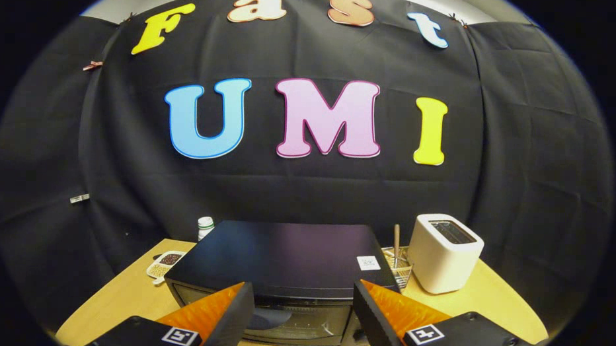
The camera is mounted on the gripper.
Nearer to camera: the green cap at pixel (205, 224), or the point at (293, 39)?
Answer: green cap at pixel (205, 224)
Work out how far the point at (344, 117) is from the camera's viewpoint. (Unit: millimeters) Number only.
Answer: 741
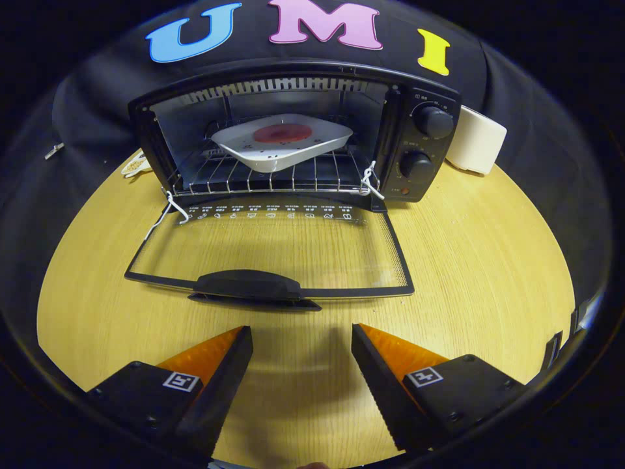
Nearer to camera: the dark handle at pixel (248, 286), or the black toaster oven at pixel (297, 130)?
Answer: dark handle
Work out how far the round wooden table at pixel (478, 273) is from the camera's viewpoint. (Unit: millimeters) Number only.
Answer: 206
